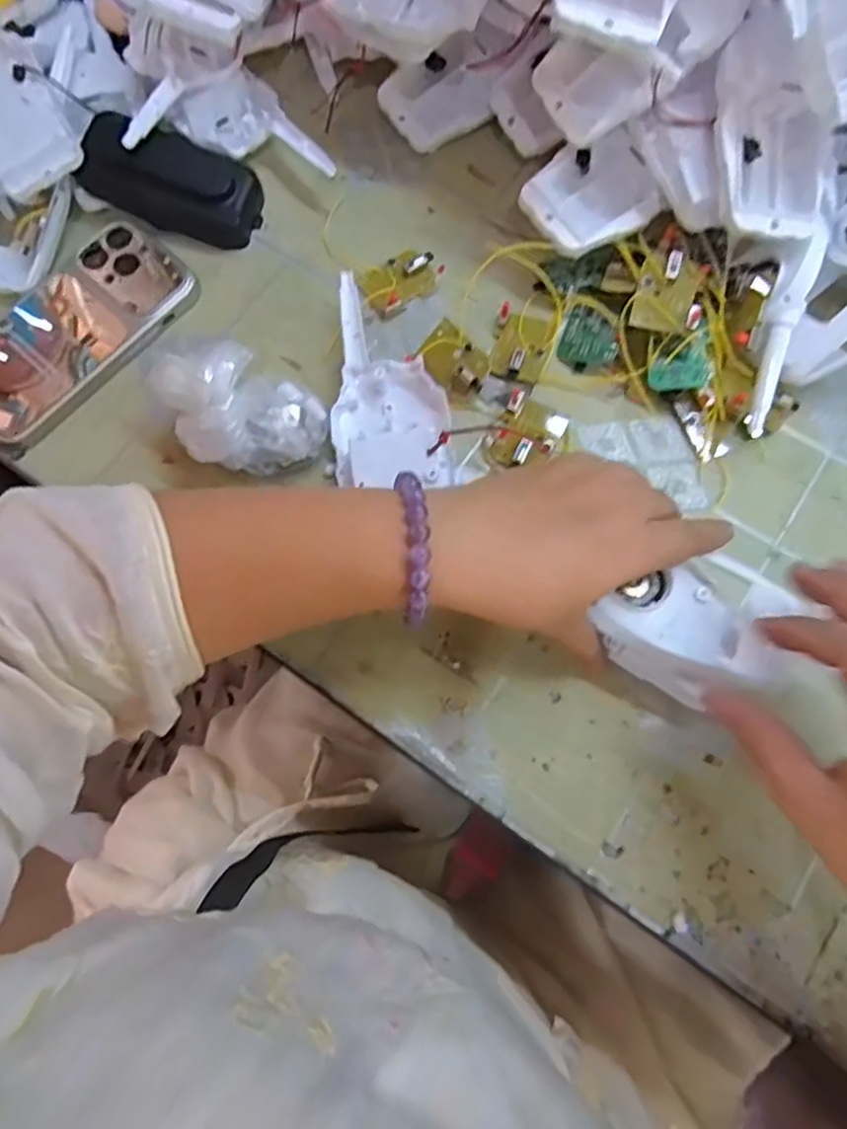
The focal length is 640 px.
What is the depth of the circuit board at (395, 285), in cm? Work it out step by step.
Endpoints: (368, 308), (444, 266)
Real size ≈ 5.2 cm
Size in pixels = √((444 − 368)² + (308 − 266)²) = 87 px
Depth = focal length × real size / size in pixels = 640 × 5.2 / 87 = 38.3 cm
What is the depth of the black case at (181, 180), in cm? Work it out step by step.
Endpoints: (81, 140), (261, 224)
Real size ≈ 12.1 cm
Size in pixels = √((261 − 81)² + (224 − 140)²) = 199 px
Depth = focal length × real size / size in pixels = 640 × 12.1 / 199 = 38.9 cm
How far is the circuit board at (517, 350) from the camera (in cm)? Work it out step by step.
Endpoints: (531, 315), (508, 382)
Real size ≈ 4.1 cm
Size in pixels = √((531 − 508)² + (382 − 315)²) = 71 px
Depth = focal length × real size / size in pixels = 640 × 4.1 / 71 = 37.0 cm
